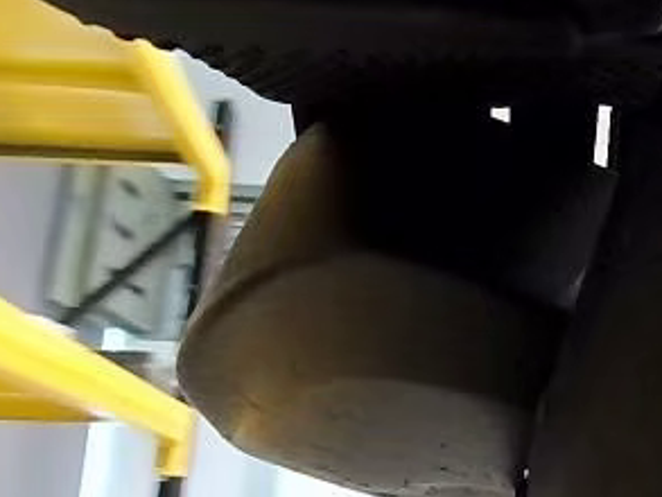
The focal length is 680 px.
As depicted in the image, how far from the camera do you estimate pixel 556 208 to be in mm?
94

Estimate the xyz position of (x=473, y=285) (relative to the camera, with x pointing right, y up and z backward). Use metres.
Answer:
(0.018, -0.005, -0.089)

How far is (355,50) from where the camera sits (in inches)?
2.86

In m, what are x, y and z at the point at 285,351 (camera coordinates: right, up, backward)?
(-0.006, -0.015, -0.102)

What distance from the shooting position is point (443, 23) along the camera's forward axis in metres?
0.065

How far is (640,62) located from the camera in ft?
0.236

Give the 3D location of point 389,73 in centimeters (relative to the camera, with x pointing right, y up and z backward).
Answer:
(0.7, 2.2, -8.6)

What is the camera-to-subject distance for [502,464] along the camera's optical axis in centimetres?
10.3

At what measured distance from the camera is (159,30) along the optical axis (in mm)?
76

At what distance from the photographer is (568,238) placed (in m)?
0.091

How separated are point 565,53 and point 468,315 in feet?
0.126

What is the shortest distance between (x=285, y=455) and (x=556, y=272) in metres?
0.054

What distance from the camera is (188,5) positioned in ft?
0.234

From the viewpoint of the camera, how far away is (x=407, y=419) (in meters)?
0.102
